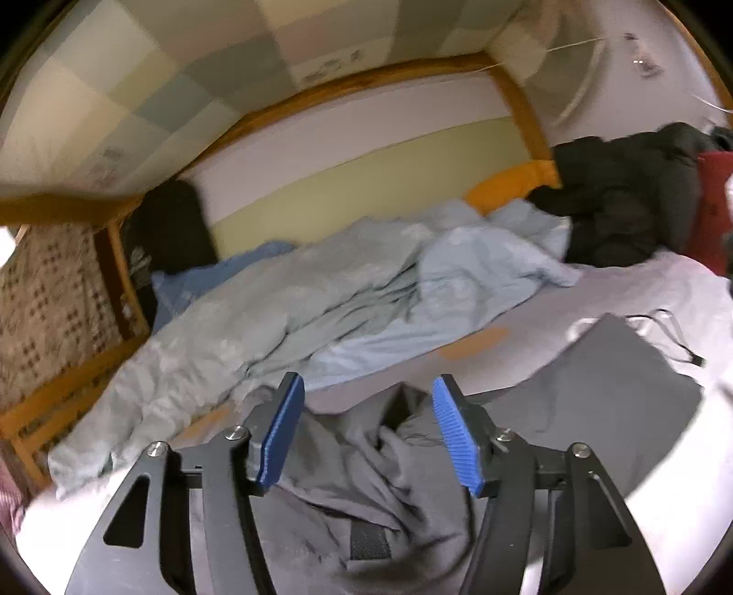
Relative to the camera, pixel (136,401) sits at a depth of 0.532 meters.
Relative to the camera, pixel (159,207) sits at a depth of 0.931 meters.
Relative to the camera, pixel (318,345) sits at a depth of 0.627 meters.
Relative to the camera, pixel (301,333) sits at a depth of 0.648 meters.
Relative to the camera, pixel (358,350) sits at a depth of 0.537 meters.
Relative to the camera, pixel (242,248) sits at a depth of 1.061 meters.
